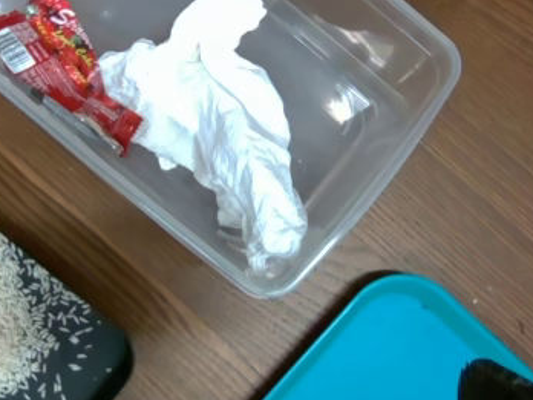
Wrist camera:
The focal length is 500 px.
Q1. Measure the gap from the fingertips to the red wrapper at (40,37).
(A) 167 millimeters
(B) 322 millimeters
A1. B

